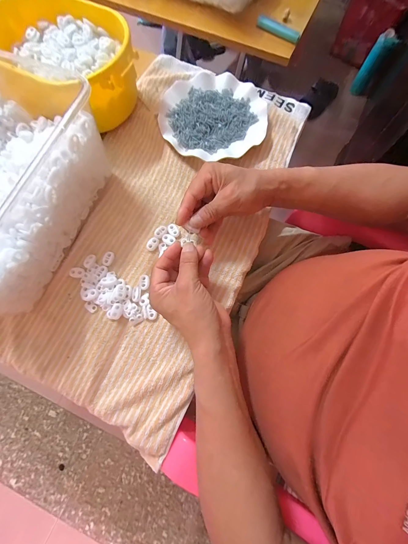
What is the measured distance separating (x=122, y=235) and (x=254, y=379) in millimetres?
281

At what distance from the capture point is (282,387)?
0.255 metres

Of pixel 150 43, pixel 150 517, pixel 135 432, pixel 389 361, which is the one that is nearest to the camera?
pixel 389 361

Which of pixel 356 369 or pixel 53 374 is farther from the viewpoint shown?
pixel 53 374

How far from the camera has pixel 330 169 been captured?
12.60 inches

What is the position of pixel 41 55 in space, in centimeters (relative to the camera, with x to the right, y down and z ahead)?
(-25.7, -34.3, 36.9)

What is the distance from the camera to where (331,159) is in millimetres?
1067

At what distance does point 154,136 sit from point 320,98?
1027 mm

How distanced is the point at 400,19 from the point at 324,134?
0.510 meters

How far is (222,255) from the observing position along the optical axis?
355 millimetres

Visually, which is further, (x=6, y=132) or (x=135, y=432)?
(x=6, y=132)

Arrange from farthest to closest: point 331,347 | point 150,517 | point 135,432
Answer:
point 150,517
point 135,432
point 331,347

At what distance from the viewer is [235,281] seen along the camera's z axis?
1.137ft

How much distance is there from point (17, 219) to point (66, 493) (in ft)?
2.842

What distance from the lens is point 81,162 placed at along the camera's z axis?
300mm

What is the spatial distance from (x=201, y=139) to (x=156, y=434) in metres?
0.444

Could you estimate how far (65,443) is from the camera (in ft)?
2.407

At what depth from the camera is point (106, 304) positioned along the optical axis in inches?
12.90

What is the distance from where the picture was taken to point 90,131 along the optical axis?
11.51 inches

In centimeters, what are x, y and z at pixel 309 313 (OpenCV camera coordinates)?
(12.1, 4.8, 26.6)

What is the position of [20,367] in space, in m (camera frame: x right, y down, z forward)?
(-0.250, 0.131, 0.317)

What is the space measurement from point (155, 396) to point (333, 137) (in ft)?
4.108

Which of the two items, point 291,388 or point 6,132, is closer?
point 291,388
